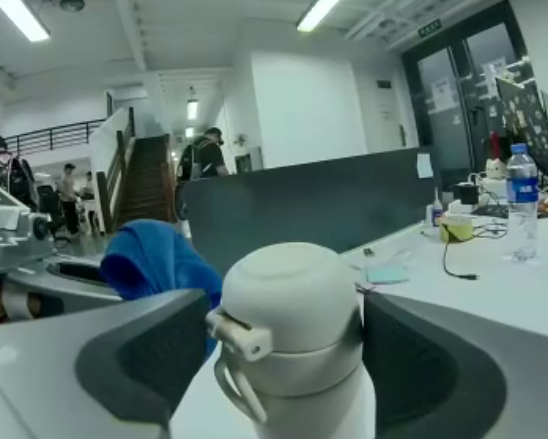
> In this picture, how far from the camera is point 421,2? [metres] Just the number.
1.95
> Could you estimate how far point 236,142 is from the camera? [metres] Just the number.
3.04
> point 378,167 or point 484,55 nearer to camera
point 378,167
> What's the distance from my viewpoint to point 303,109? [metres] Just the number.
2.56
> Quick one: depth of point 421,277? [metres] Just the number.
0.43
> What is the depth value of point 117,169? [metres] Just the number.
5.03
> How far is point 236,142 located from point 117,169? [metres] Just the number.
3.80
